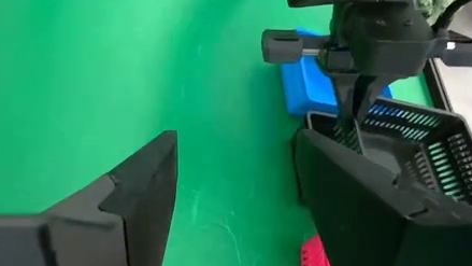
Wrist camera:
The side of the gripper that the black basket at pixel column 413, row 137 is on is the right.
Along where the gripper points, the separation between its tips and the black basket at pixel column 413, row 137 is 291mm.
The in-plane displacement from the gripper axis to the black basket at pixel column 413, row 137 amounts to 254mm right and 159mm down.
